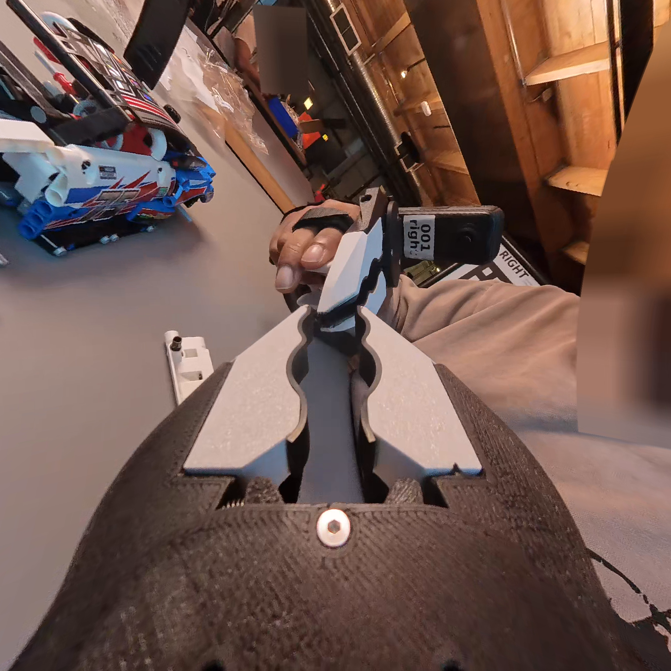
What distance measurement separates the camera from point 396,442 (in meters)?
0.069

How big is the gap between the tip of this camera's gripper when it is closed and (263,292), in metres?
0.200

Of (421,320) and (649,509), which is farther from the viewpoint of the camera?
(421,320)

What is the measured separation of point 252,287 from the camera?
0.314 meters

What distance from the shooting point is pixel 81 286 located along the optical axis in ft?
0.476

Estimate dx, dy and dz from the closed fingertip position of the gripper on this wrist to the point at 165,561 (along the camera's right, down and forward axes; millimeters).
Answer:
(-28, 51, -107)

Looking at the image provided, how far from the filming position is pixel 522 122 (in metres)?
3.328

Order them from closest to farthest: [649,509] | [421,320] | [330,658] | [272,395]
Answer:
[330,658], [272,395], [649,509], [421,320]

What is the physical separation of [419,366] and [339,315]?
2.75 inches

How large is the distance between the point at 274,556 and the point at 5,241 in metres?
0.178

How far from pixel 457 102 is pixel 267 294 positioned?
4.873m

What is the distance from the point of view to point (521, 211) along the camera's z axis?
401.4 cm

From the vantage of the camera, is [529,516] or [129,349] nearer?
[529,516]

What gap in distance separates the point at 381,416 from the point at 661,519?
25.0 centimetres

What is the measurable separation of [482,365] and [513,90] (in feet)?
14.357

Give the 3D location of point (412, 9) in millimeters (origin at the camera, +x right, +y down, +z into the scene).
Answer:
(926, -3919, 3382)

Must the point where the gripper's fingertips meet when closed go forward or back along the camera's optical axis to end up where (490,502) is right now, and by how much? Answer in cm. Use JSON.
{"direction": "back", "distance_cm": 9.5}

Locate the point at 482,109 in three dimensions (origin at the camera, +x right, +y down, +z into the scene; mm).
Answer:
(1826, -2808, 3498)

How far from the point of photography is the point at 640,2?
1.842 meters

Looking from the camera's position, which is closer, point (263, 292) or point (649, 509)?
point (649, 509)

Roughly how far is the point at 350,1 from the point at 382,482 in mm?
7333

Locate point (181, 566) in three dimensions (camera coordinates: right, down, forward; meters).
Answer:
(-0.025, 0.037, 0.045)

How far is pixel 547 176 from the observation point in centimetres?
370.3

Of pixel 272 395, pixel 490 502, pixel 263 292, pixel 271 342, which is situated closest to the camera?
pixel 490 502

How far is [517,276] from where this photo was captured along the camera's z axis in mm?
746

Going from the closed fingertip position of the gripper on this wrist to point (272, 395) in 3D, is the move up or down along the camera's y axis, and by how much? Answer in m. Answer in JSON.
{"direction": "down", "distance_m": 0.032}

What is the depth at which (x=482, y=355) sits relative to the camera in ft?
1.092
